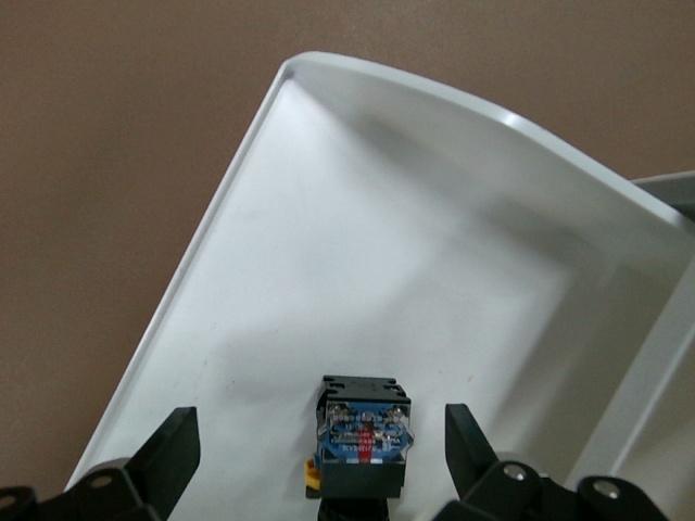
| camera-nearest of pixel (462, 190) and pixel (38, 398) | Pixel (462, 190). |
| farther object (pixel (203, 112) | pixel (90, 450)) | Pixel (203, 112). |
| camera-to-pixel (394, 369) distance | 18.6 centimetres. |
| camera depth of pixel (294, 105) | 16.9 centimetres. |
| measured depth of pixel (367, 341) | 18.3 centimetres. |
